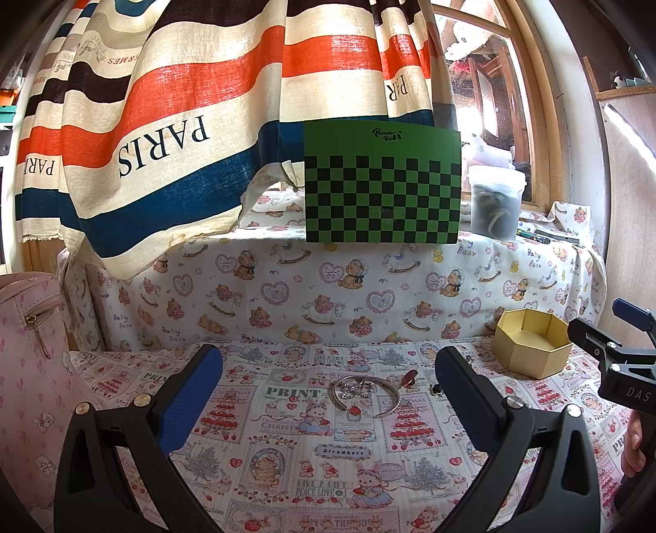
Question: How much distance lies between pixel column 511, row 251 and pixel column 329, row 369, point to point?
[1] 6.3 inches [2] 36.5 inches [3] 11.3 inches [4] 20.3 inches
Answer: 3

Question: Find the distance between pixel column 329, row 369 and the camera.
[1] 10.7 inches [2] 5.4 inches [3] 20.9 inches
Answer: 1

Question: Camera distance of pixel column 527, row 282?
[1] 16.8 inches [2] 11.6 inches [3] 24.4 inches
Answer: 2

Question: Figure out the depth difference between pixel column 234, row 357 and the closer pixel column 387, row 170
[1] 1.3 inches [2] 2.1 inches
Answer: 2

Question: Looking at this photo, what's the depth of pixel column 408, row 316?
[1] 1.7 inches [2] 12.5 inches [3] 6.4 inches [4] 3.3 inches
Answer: 2

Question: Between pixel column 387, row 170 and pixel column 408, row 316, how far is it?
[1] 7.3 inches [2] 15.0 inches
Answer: 1

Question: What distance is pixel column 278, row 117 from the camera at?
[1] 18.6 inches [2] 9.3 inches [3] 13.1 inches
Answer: 2

